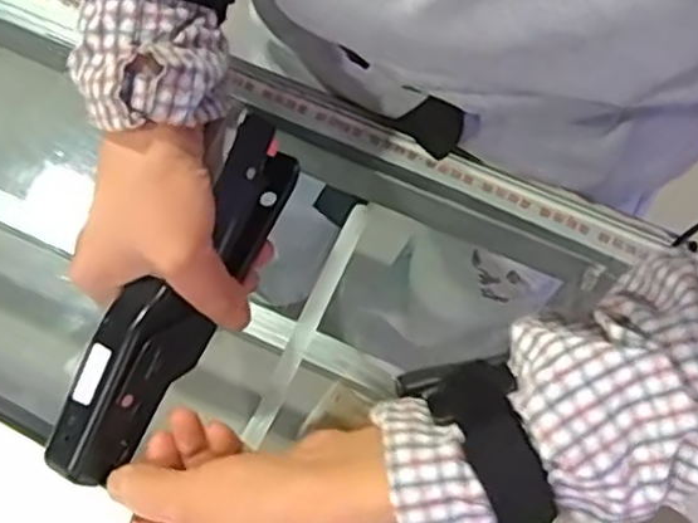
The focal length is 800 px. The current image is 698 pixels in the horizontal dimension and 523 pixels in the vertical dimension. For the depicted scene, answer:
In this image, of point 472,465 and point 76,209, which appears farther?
point 76,209

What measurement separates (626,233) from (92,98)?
0.922 feet

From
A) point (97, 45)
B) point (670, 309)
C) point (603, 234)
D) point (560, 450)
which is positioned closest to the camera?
point (560, 450)

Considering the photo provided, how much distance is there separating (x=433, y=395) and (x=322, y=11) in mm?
154

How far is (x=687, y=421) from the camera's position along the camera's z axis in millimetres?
265

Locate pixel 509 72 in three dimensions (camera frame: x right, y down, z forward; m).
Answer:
(0.054, -0.063, 0.268)

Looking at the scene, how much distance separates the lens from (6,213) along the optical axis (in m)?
1.083

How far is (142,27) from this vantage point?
1.068ft

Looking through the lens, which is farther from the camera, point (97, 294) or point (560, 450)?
point (97, 294)

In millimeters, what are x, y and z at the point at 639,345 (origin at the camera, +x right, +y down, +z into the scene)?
(101, 29, 279)

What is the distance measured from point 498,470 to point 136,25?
223 millimetres

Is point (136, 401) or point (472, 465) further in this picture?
point (136, 401)

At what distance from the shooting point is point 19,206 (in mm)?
1092

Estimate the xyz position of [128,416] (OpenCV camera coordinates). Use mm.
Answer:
(-95, 67, 347)

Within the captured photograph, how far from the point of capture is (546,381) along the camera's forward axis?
27.9cm

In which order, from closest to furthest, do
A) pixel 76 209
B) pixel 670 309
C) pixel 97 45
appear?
pixel 670 309
pixel 97 45
pixel 76 209

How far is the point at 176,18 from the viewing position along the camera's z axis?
334mm

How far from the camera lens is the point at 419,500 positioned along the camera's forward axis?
27.8 cm

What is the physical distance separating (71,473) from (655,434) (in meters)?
0.231

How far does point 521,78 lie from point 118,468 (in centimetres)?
22.7

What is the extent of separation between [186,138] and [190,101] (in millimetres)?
21

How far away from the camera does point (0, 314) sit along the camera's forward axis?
1.338m

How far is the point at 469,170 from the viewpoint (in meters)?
0.446
